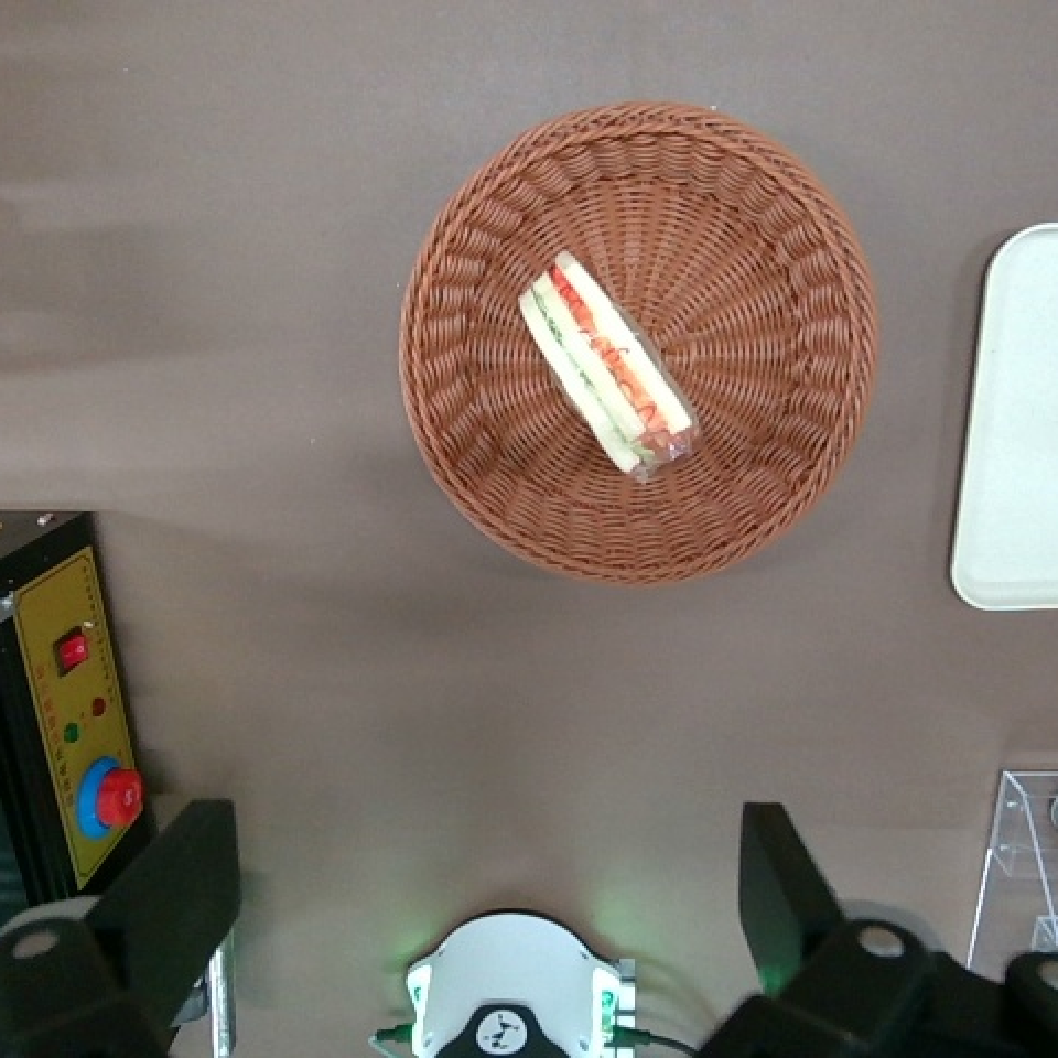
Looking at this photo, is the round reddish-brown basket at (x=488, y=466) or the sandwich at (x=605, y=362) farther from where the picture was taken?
the round reddish-brown basket
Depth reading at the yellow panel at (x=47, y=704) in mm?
569 mm
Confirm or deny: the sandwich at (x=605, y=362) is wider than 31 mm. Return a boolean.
true
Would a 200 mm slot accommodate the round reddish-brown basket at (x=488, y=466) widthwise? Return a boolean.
false
